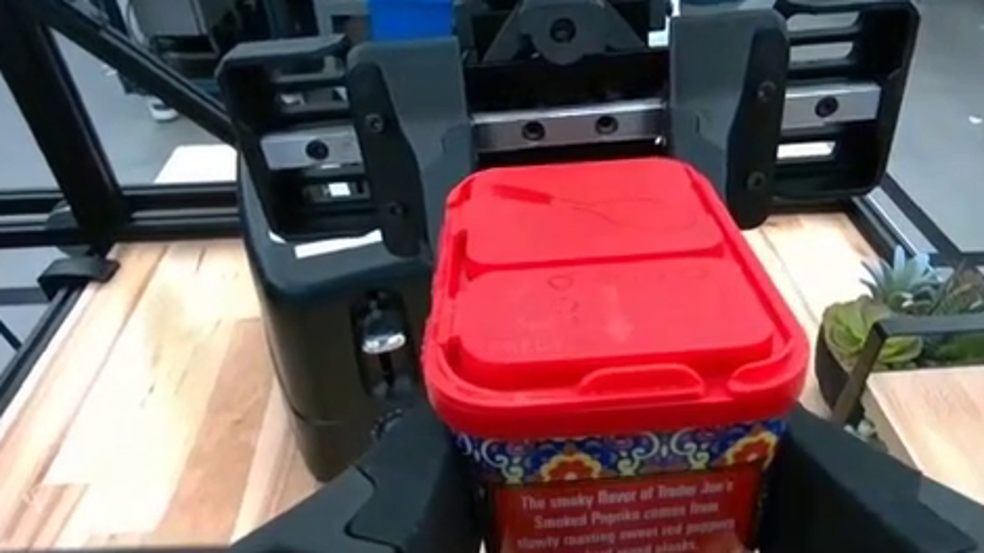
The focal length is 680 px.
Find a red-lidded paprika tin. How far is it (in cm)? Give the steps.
Position in the image: (618, 352)
Opposite edges: (440, 414), (784, 414)
Size in pixels = 784 - 440 = 344 px
Real size ≈ 3.9 cm
Depth = focal length * real size / size in pixels = 680 * 3.9 / 344 = 7.7 cm
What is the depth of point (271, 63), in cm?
17.2
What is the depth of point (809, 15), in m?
0.175
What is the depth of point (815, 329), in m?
0.563
